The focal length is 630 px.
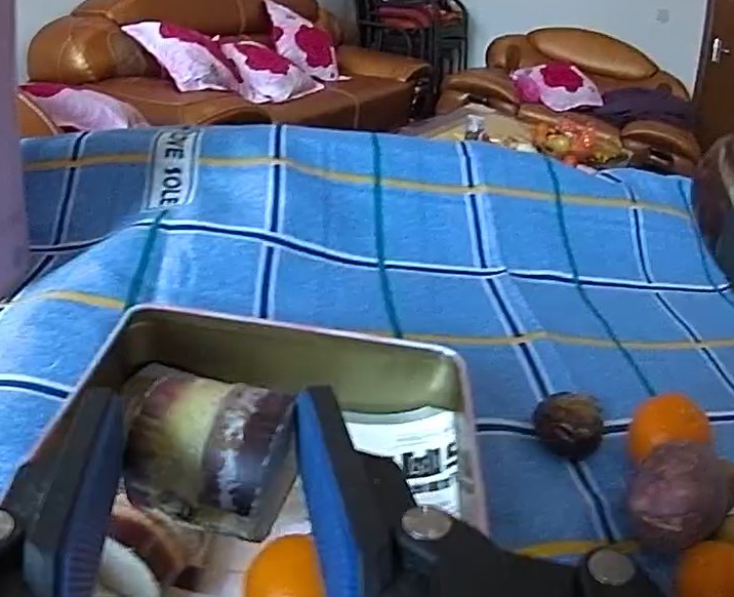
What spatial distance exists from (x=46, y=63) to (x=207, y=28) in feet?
2.625

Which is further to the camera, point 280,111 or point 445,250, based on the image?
point 280,111

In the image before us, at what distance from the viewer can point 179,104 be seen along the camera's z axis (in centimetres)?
192.2

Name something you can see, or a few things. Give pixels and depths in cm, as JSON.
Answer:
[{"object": "blue checked cloth", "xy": [433, 244], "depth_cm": 45.3}, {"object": "small dark fruit", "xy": [568, 424], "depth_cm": 28.9}, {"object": "open tin box", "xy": [463, 429], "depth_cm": 23.9}, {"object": "purple fruit", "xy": [679, 495], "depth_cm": 22.5}]

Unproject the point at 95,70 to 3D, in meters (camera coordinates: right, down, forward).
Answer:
(-0.983, -0.853, 2.060)

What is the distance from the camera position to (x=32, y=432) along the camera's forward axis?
23.7 centimetres

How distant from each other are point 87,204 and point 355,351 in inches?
9.97

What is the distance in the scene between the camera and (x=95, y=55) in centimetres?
206.4

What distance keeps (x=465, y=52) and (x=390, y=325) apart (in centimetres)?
420.6

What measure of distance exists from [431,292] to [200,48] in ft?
6.924

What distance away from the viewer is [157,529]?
0.180m

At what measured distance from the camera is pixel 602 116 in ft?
10.557

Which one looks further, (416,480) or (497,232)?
(497,232)

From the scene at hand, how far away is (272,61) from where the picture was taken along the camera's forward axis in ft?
8.418

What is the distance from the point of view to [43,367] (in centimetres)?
27.2

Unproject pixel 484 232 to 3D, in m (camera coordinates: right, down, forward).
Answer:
(0.090, -0.048, 0.467)

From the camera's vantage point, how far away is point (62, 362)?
27.8 cm

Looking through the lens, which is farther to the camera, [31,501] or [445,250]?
[445,250]
